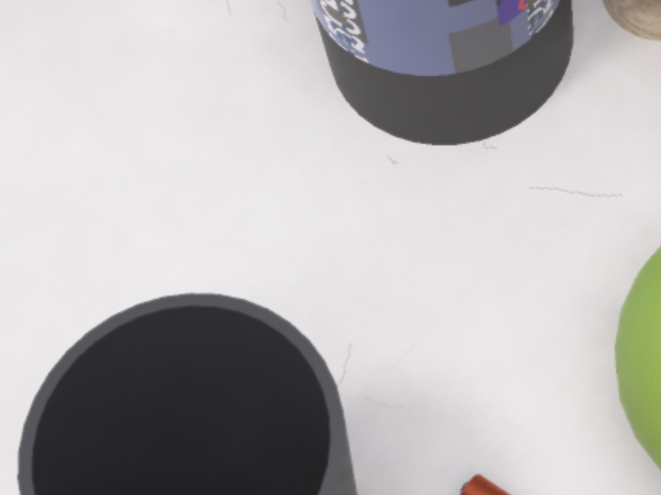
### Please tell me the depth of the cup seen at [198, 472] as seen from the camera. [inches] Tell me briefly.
Estimated at 16.7 in.

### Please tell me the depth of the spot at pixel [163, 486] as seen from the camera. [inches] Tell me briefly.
Estimated at 16.3 in.

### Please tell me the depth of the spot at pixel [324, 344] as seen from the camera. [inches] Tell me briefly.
Estimated at 18.7 in.

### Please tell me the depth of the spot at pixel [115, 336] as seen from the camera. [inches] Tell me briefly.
Estimated at 14.3 in.

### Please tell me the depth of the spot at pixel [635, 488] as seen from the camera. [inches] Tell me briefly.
Estimated at 17.4 in.

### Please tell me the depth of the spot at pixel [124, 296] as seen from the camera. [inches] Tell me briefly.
Estimated at 19.4 in.

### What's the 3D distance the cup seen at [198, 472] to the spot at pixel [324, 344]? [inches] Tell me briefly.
Around 2.6 in.

